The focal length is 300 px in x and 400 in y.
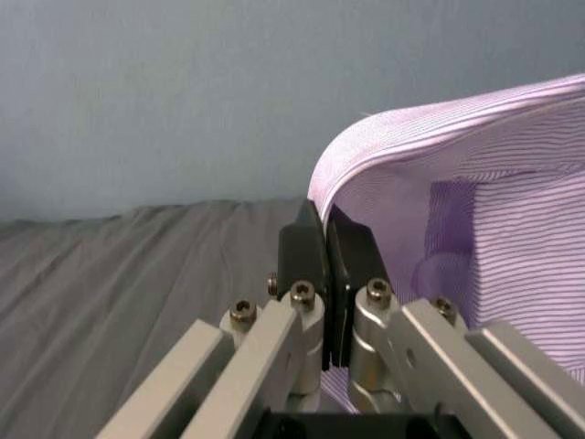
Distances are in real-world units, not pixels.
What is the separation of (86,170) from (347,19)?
0.55 m

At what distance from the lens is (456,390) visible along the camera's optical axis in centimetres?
6.2

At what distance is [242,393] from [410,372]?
4.5 cm

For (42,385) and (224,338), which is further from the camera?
(42,385)

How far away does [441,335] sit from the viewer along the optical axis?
7.1 cm

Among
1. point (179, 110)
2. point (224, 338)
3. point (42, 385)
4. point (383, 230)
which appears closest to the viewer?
point (224, 338)

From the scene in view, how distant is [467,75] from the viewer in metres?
0.41

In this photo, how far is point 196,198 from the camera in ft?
1.95

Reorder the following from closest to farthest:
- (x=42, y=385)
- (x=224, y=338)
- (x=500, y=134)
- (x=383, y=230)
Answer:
(x=224, y=338)
(x=500, y=134)
(x=383, y=230)
(x=42, y=385)

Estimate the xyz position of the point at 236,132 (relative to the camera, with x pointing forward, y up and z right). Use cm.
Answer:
(51.6, 11.2, -9.0)

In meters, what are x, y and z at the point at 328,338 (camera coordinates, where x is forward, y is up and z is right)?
(0.104, -0.031, 0.014)

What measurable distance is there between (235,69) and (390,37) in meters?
0.23

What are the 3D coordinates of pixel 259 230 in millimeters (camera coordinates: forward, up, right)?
(468, -13, -46)

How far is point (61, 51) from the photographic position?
1.657 ft

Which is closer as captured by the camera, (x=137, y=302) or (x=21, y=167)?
(x=137, y=302)

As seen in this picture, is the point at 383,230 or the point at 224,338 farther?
the point at 383,230

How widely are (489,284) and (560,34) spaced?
0.38 m

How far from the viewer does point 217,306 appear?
14.59 inches

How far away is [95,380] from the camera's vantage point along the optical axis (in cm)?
33.3

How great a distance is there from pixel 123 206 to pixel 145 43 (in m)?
0.28

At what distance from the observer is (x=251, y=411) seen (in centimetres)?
6.1

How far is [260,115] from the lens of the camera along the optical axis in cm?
49.4

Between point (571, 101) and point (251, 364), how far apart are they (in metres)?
0.13
